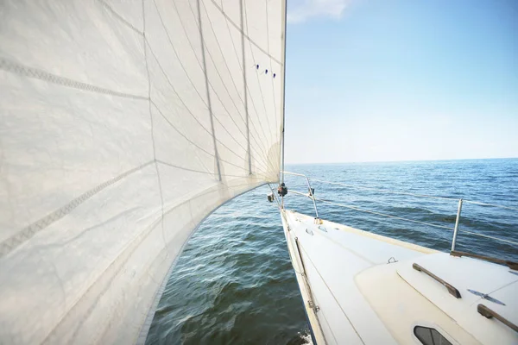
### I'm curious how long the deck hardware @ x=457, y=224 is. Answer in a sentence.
In the real world, the longest dimension of the deck hardware @ x=457, y=224 is about 0.60 m.

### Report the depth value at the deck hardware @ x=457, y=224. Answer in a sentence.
Looking through the camera, the deck hardware @ x=457, y=224 is about 2.60 m away.

